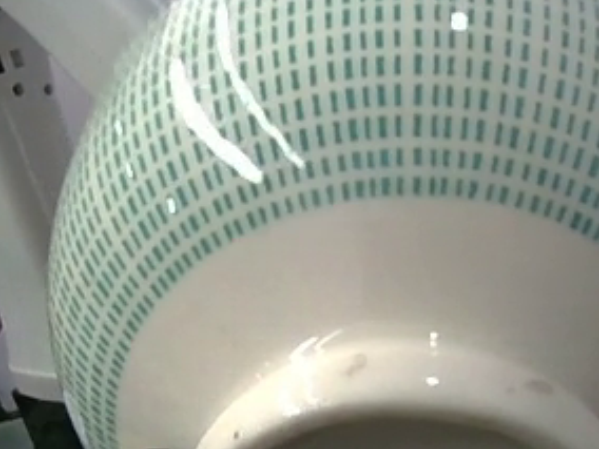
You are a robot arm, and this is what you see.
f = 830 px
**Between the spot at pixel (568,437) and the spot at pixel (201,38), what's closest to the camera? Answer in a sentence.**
Of the spot at pixel (568,437) and the spot at pixel (201,38), the camera is closer to the spot at pixel (568,437).

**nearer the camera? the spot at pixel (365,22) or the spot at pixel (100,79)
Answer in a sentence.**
Of the spot at pixel (365,22) and the spot at pixel (100,79), the one in front from the camera's view is the spot at pixel (365,22).

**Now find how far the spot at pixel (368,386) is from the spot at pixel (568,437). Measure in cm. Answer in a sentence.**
Going straight from the spot at pixel (568,437) to the spot at pixel (368,386) covers 2.0 cm.

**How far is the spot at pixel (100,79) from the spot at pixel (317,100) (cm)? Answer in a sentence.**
Between the spot at pixel (100,79) and the spot at pixel (317,100), the distance is 25.7 cm.

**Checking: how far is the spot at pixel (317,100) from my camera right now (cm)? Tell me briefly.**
The depth of the spot at pixel (317,100) is 8.7 cm.

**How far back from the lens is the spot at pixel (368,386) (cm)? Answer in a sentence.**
In camera coordinates, the spot at pixel (368,386) has a depth of 7.7 cm.

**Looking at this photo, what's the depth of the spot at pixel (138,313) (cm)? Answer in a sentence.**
Along the camera's viewing axis, the spot at pixel (138,313) is 9.5 cm out.

